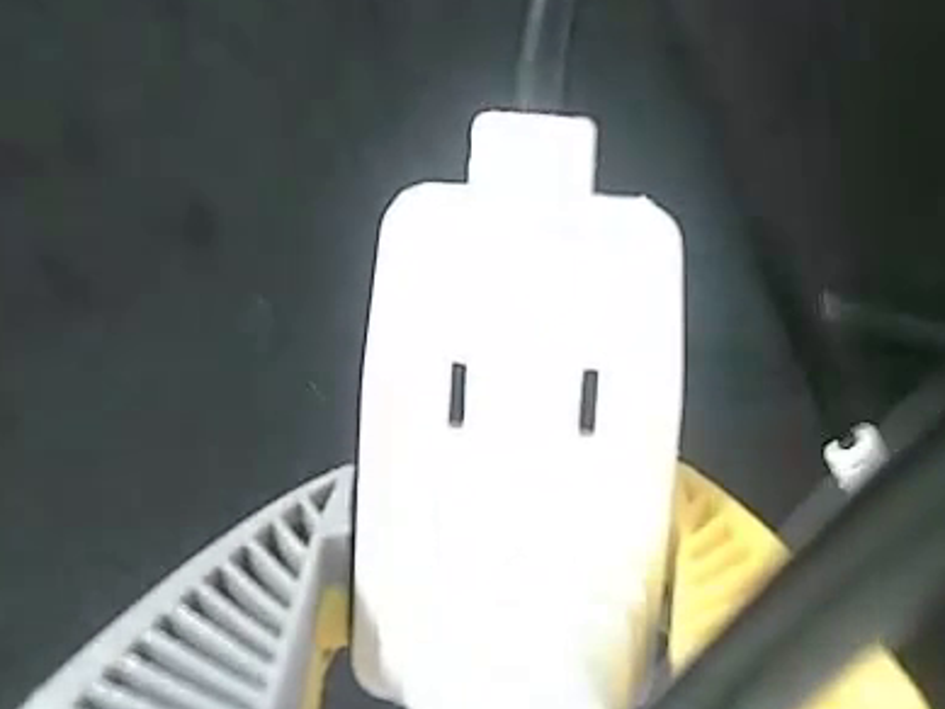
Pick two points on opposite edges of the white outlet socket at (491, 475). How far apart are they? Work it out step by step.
Physical size ≈ 3.3 cm
Opposite edges: (357, 465), (674, 489)
Size in the image = √((674 - 357)² + (489 - 465)²) = 318 px
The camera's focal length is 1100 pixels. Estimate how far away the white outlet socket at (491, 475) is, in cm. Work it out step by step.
Depth = focal length × physical size / size in the image = 1100 × 3.3 / 318 = 11.4 cm
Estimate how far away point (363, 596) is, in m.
0.12
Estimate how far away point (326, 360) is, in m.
0.28
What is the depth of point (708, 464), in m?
0.26
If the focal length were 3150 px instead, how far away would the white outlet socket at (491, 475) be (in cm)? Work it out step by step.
Depth = focal length × physical size / size in the image = 3150 × 3.3 / 318 = 32.7 cm
